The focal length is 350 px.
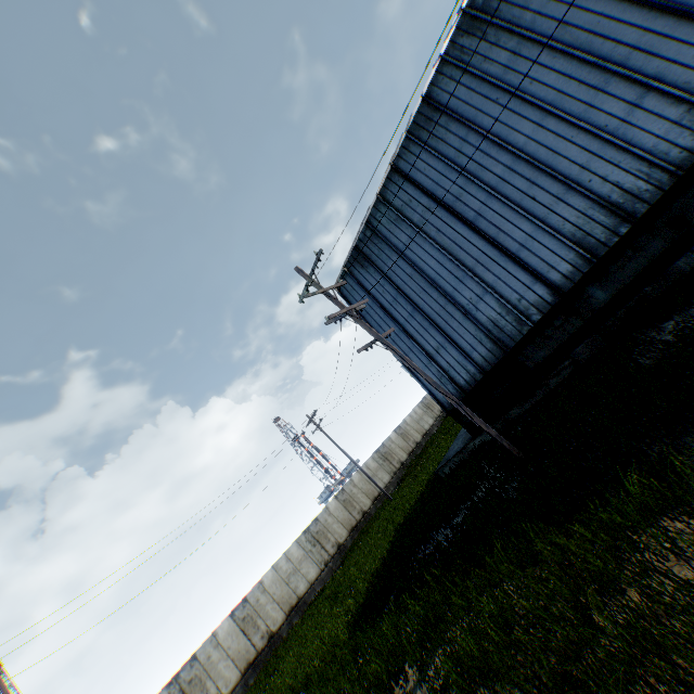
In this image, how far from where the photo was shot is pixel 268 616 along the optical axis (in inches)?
880

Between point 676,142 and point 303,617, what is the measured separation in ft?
92.0

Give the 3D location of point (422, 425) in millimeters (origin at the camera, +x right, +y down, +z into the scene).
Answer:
(8816, 9197, 40594)

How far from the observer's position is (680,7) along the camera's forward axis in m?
9.16

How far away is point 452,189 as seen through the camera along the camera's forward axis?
47.5 feet

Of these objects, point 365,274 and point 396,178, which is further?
point 365,274

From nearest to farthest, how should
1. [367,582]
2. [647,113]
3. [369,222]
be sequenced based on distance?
[647,113]
[367,582]
[369,222]

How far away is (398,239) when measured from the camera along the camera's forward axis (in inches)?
664

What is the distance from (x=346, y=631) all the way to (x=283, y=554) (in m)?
15.5

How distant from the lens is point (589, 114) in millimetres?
10883

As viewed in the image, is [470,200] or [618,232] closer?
[618,232]

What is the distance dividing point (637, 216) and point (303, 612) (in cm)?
2775

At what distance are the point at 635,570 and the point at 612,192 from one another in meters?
11.1

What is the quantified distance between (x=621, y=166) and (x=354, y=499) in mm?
28551

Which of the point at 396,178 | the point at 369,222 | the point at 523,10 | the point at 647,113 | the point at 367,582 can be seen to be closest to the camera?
the point at 647,113

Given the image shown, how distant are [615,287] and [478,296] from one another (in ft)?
14.9

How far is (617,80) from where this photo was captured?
10.3m

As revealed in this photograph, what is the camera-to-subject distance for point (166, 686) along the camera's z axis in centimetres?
1850

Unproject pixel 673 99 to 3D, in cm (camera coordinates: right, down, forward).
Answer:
(899, -681, 954)

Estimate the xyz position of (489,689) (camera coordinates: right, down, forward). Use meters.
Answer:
(2.03, 4.87, 4.94)

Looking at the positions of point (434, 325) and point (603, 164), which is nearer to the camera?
point (603, 164)

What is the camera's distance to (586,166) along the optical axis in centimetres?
1118

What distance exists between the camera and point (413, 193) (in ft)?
51.9
